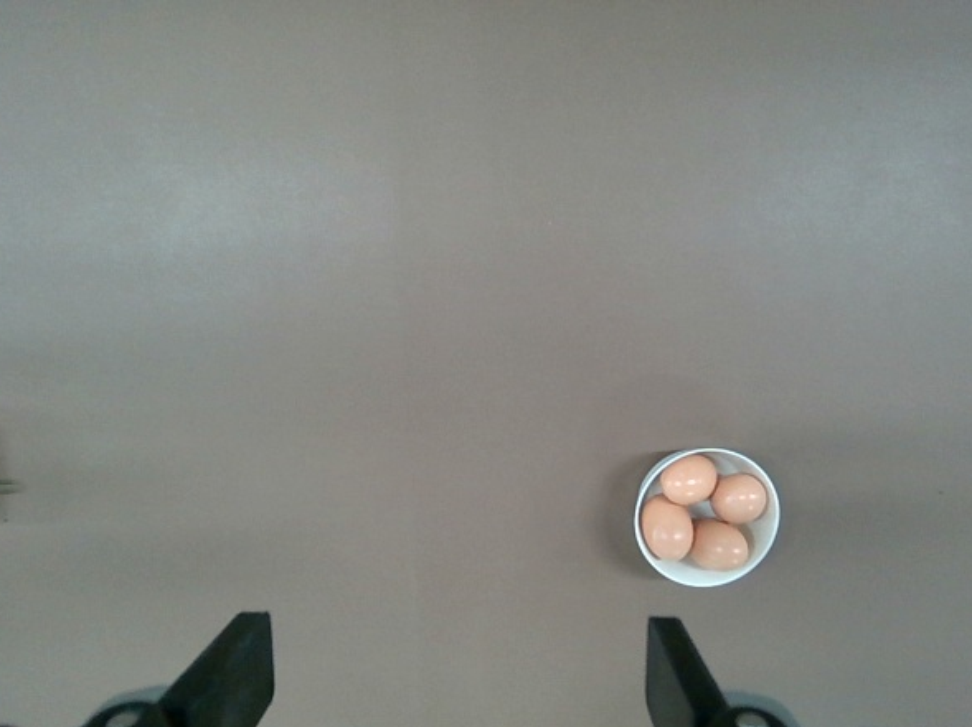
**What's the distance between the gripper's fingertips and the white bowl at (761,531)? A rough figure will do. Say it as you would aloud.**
forty-four centimetres

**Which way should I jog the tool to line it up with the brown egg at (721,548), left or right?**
right

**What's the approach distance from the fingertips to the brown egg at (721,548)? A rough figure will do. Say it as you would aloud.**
thirty-four centimetres

